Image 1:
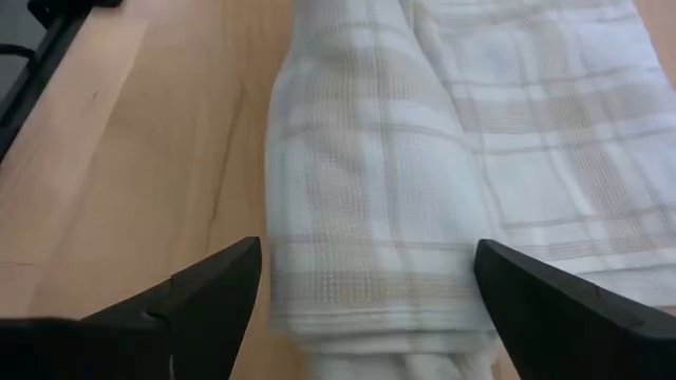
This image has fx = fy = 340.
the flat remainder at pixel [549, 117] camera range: 18 cm.
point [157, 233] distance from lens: 15 cm.
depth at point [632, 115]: 18 cm.
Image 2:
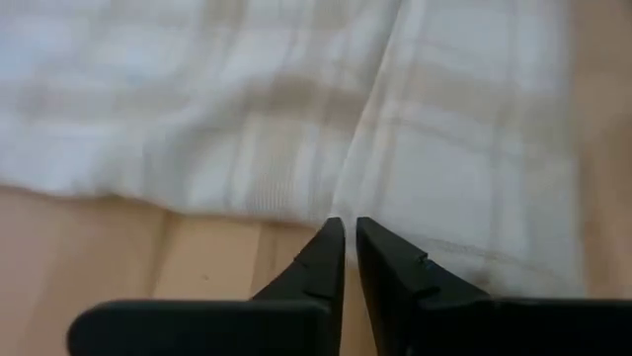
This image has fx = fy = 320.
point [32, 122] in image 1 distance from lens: 18 cm.
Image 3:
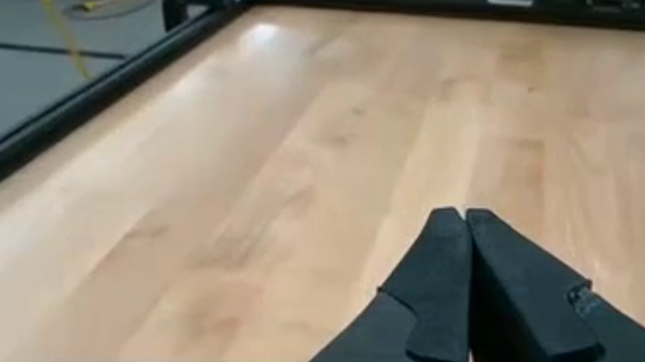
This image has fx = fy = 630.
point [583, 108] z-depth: 50 cm.
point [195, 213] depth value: 41 cm.
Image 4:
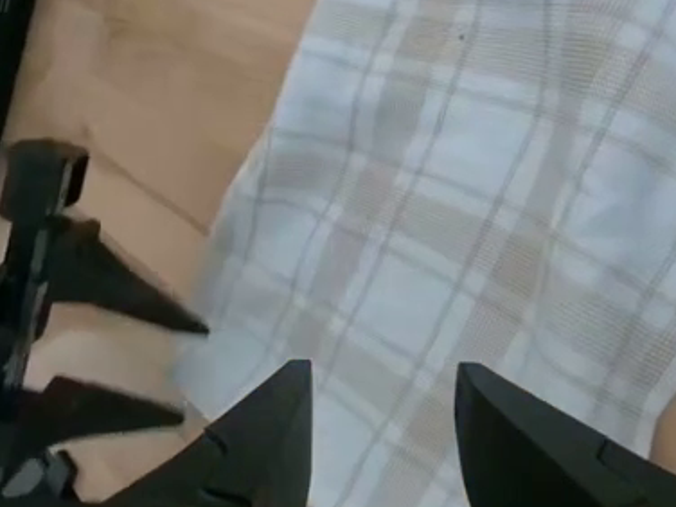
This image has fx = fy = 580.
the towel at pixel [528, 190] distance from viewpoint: 22 cm.
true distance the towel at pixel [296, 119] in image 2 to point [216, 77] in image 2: 5 cm.
